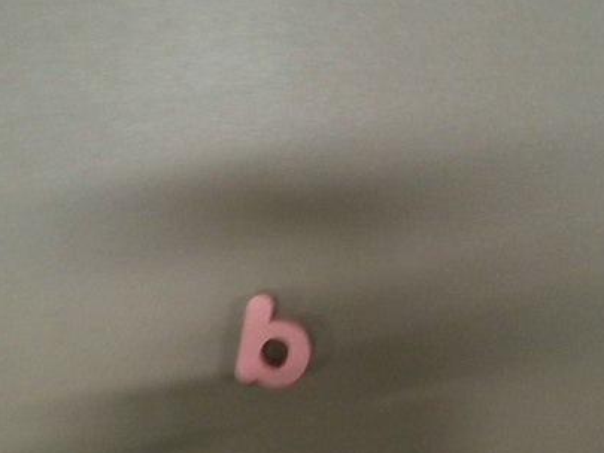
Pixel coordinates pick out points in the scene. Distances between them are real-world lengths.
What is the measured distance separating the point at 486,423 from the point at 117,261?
0.495ft

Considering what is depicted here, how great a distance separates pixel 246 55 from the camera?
0.192 metres

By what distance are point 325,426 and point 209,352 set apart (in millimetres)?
53

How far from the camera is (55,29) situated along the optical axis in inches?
7.35

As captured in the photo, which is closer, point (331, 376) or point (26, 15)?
point (26, 15)

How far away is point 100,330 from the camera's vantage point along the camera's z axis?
203 millimetres

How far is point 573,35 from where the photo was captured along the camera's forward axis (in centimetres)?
19.7

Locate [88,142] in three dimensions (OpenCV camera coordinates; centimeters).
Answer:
(-7.1, -2.8, 19.3)

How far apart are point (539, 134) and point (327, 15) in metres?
0.082

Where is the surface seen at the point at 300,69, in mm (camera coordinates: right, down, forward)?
(-1, -51, 194)

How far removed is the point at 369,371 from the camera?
213 mm

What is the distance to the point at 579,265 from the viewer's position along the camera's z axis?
0.691 feet

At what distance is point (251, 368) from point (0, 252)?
96mm

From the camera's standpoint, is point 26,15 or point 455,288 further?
point 455,288

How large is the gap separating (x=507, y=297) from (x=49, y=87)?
0.174 meters

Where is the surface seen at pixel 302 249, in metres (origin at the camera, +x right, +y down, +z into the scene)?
(0.000, 0.008, 0.203)

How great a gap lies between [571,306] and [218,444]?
14.1cm

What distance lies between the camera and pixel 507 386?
0.217m

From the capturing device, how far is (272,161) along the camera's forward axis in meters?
0.198

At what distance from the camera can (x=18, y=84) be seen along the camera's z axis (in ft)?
0.618
